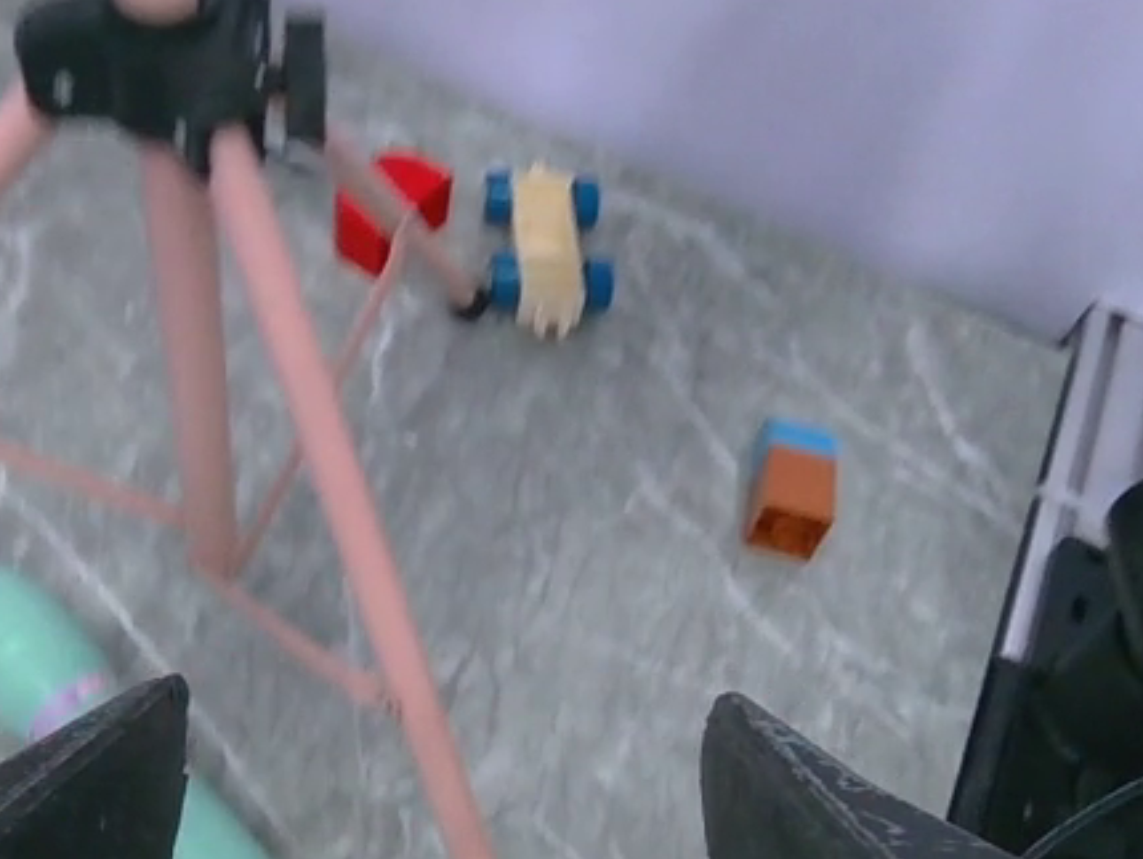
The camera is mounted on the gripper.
1. Which is nearer the right edge of the frame, the orange-and-blue block located at (793, 458) or the mint-green tube?
A. the mint-green tube
B. the orange-and-blue block
B. the orange-and-blue block
2. If you widened the canvas to add room next to the orange-and-blue block located at (793, 458) on the side away from the mint-green tube, which edge would you extend, left or right?
A. left
B. right
B. right
3. After mirroring the image top-to-bottom, which would appear higher, the mint-green tube or the orange-and-blue block located at (793, 458)?
A. the orange-and-blue block
B. the mint-green tube
B. the mint-green tube
4. Would the orange-and-blue block located at (793, 458) have a smaller row number than the mint-green tube in an image array where row 0 is the top?
A. yes
B. no
A. yes
